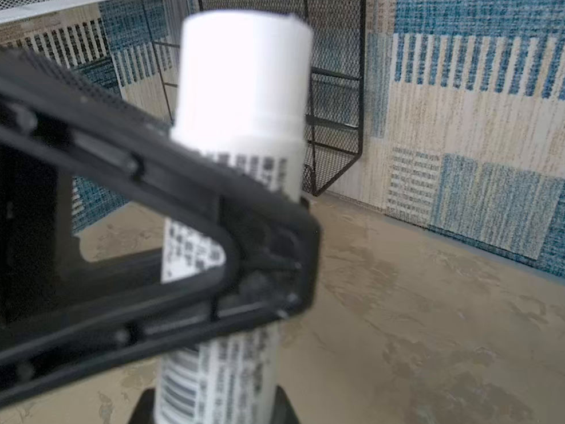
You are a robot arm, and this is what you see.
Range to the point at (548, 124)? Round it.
Roughly 0.50 metres.
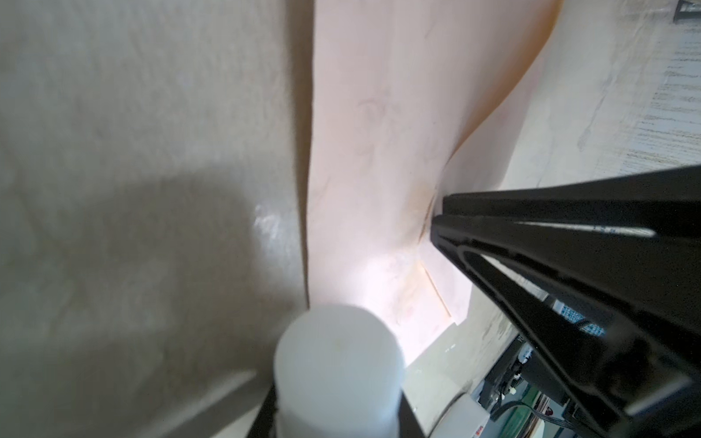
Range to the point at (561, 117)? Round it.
Roughly 0.18 metres.
